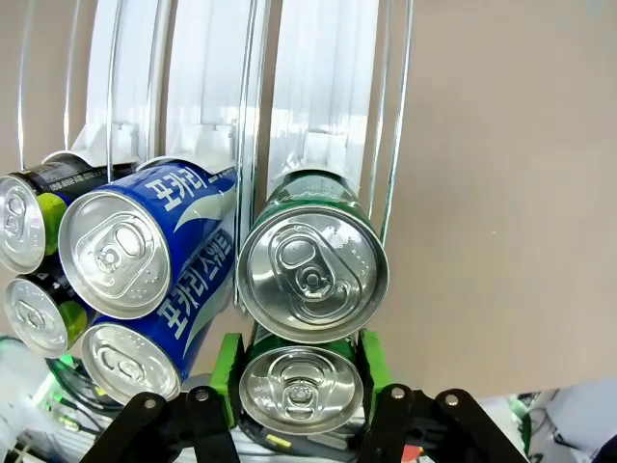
Is the separation between the rack @ (x=323, y=87) and the camera under 40 centimetres?
1: No
2: Yes
2: Yes
the depth at the spot at pixel (x=226, y=367)?
1: 26.7 centimetres
2: 11.8 centimetres
3: 40.1 centimetres
4: 17.8 centimetres
2: 11.8 centimetres
If I'm looking through this camera, how far away is the spot at pixel (x=170, y=282)?
1: 19.2 centimetres
2: 31.1 centimetres
3: 11.9 centimetres
4: 7.3 centimetres
3: 11.9 centimetres
Is the distance from the camera to the spot at pixel (x=266, y=430) smaller than the distance from the camera to the spot at pixel (x=571, y=155)?
1: Yes
2: No
2: No
Work out how far the spot at pixel (x=422, y=322) is from the camera's viewpoint.
1: 28.7 centimetres
2: 46.9 centimetres
3: 76.6 centimetres
1: 28.7 centimetres
Which of the spot at pixel (x=67, y=44) and the spot at pixel (x=587, y=216) is at the front, depth-wise?
1: the spot at pixel (x=67, y=44)
2: the spot at pixel (x=587, y=216)
1: the spot at pixel (x=67, y=44)
